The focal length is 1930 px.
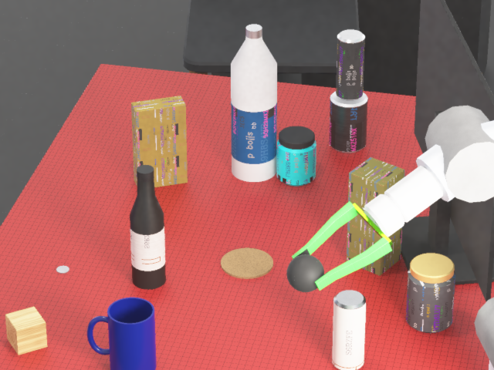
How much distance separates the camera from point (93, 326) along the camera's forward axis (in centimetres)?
318.2

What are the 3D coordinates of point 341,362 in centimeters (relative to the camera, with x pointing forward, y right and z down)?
(319.7, 15.7, 29.5)

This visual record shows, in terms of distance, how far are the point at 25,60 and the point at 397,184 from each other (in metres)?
2.972

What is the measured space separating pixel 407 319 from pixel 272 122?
0.553m

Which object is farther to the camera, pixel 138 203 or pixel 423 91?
pixel 423 91

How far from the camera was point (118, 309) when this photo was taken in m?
3.196

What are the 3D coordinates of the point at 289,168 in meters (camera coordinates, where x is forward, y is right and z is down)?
(3.690, 0.082, -0.032)

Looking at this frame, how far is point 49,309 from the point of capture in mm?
3364

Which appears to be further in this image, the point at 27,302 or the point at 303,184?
the point at 303,184

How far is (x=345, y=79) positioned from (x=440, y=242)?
0.443m

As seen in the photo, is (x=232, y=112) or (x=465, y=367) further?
(x=232, y=112)

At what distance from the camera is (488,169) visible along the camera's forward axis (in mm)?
2899

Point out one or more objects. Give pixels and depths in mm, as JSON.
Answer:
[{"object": "can", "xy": [348, 124], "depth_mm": 3783}, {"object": "bottle", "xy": [147, 233], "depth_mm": 3354}]

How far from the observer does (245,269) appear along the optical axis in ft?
11.359

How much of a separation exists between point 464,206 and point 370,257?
1.635 feet

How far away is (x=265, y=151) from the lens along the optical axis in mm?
3699

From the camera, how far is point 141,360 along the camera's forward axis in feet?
10.411

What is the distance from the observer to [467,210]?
331.5 centimetres
